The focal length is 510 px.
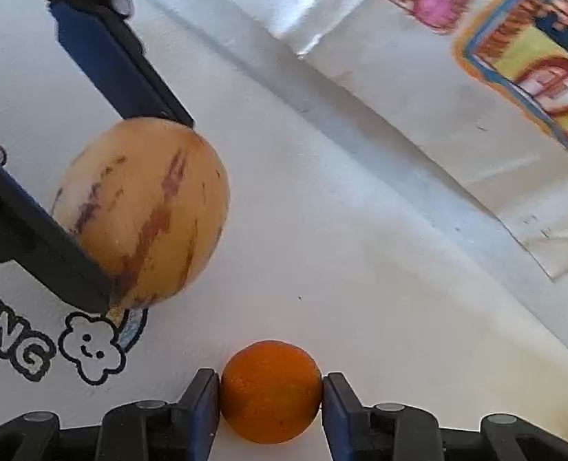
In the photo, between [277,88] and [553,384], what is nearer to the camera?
[277,88]

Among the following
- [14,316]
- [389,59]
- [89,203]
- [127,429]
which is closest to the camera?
[127,429]

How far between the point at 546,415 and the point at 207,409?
0.761ft

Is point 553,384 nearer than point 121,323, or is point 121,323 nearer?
point 121,323

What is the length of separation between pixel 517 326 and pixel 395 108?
0.150 meters

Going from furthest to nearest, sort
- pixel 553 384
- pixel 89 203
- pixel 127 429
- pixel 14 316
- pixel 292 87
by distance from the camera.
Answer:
1. pixel 553 384
2. pixel 292 87
3. pixel 14 316
4. pixel 89 203
5. pixel 127 429

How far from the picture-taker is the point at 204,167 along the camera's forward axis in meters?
0.146

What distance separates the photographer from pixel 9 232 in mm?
109

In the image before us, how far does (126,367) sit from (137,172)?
0.251 feet

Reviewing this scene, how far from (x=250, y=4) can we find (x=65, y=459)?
20.1cm

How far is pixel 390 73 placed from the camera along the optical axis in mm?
221

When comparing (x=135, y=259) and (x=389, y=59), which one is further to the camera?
(x=389, y=59)

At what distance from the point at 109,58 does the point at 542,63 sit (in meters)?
0.166

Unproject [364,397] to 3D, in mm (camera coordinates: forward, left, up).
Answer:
(215, -35, -72)

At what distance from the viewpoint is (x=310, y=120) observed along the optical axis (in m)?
0.260

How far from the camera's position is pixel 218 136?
232 millimetres

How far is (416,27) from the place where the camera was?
199 mm

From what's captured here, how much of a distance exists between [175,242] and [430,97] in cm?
14.1

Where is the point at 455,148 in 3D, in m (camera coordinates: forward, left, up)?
(0.238, -0.082, 0.040)

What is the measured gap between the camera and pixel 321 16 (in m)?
0.212

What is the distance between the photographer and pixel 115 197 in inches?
5.26

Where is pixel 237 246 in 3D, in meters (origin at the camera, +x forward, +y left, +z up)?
(0.214, 0.019, -0.007)

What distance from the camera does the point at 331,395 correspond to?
0.422 ft
